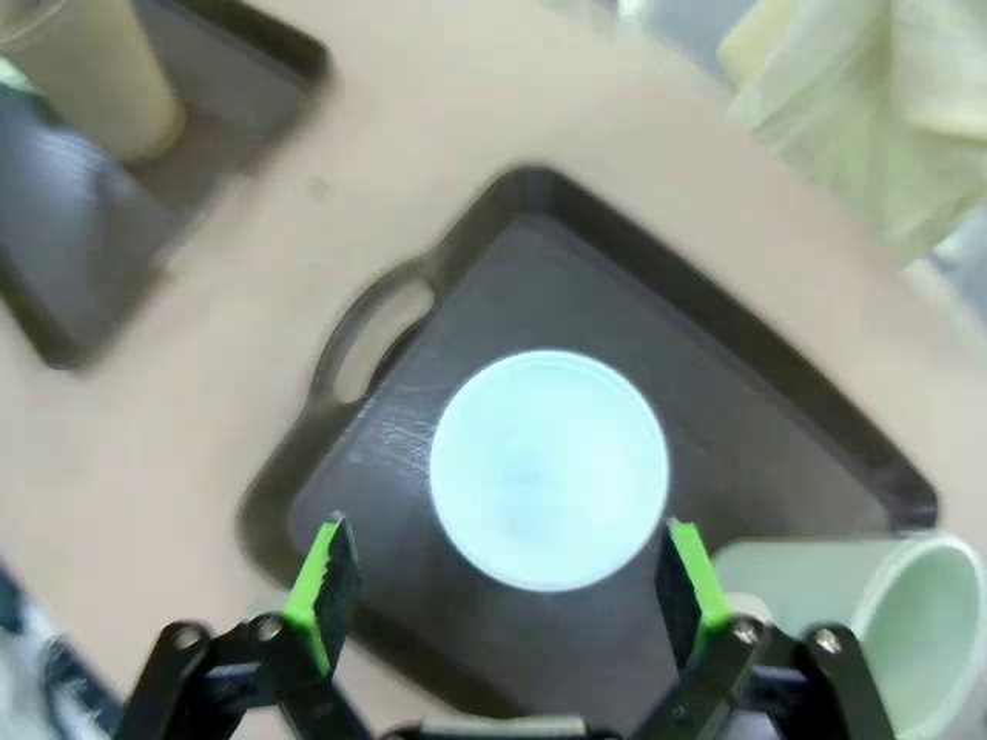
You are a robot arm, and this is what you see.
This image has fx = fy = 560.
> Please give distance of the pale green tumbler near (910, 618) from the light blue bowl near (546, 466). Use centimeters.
19.8
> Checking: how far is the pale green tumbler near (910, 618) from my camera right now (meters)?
0.196
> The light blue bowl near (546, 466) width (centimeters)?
11.6
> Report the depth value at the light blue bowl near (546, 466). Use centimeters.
26.6
